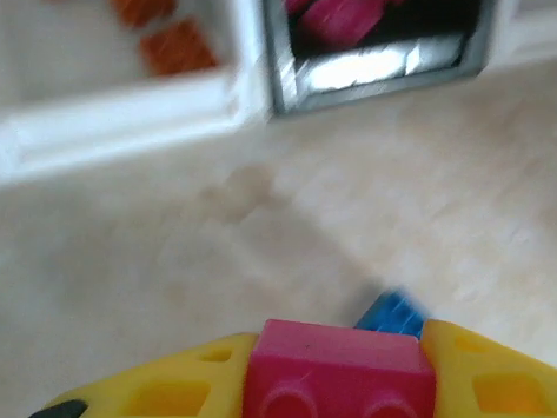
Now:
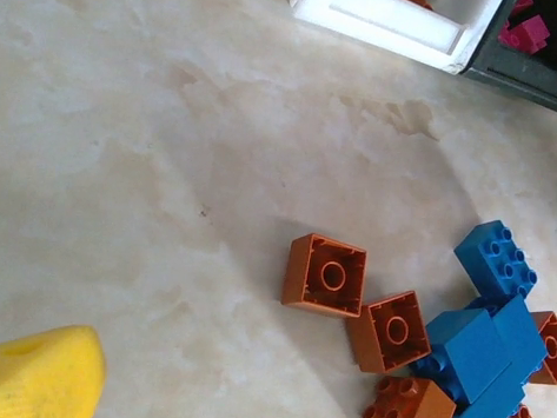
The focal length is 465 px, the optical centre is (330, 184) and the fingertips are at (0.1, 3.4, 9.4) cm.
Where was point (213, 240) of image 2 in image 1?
out of view
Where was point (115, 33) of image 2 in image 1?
out of view
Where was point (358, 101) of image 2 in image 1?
[156, 212]
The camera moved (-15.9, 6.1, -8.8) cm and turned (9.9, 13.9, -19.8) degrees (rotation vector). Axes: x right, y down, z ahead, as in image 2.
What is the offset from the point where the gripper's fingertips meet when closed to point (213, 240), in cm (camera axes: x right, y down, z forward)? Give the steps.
In image 1: out of view, so can't triangulate
Depth by eye: about 20.8 cm
Right of the camera = (x - centre x) * depth / focal length = (213 - 330) * 20.8 / 465 = -5.2 cm
Down from the camera = (y - centre y) * depth / focal length = (240 - 184) * 20.8 / 465 = 2.5 cm
Offset = (right, down, depth) - fingertips = (-5.2, 2.5, 20.8) - (0.1, 3.4, 9.4) = (-5.3, -0.9, 11.4) cm
Between the fingers? no
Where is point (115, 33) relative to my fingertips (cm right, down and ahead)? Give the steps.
In image 1: out of view, so can't triangulate
Depth by eye: about 21.1 cm
Right of the camera = (x - centre x) * depth / focal length = (115 - 330) * 21.1 / 465 = -9.8 cm
Down from the camera = (y - centre y) * depth / focal length = (33 - 184) * 21.1 / 465 = -6.9 cm
Offset = (right, down, depth) - fingertips = (-9.8, -6.9, 21.1) - (0.1, 3.4, 9.4) = (-9.9, -10.3, 11.7) cm
Between the fingers? no
